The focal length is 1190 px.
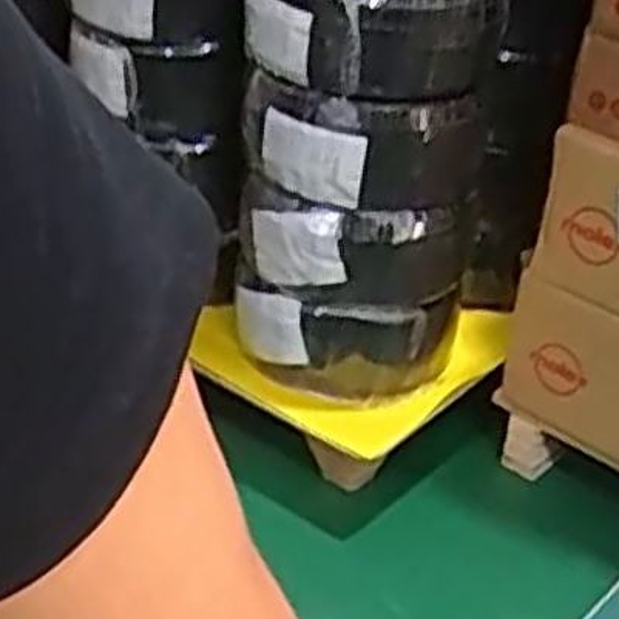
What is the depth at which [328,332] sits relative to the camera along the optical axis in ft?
5.55

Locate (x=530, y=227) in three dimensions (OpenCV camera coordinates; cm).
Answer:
(35.3, -13.1, 192.7)

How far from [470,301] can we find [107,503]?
5.543 ft

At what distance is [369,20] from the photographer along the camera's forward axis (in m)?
1.51

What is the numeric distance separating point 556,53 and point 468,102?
12.45 inches

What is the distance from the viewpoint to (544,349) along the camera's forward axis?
1.75 metres

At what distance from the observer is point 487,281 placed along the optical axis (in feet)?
6.66

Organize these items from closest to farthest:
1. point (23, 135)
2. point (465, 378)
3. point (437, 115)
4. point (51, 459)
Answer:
point (23, 135) → point (51, 459) → point (437, 115) → point (465, 378)

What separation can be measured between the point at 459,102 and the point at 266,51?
0.875 feet

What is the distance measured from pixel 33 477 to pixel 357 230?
1.38m

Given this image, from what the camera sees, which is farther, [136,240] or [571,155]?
[571,155]

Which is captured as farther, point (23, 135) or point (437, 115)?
point (437, 115)

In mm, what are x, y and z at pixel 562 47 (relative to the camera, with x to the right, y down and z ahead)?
(380, -394, 1813)

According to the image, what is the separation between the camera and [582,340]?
1.68 m

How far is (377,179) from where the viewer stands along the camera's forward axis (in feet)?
5.12

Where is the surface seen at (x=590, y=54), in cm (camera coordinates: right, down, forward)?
(38.6, -35.0, 166.2)

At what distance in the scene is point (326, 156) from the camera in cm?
157.4

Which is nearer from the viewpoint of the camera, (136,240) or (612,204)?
(136,240)

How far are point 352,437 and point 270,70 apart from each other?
1.776 feet

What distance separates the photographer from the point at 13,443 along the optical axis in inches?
9.16

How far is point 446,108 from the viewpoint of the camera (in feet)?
5.21

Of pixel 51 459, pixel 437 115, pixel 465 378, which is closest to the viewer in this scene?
pixel 51 459
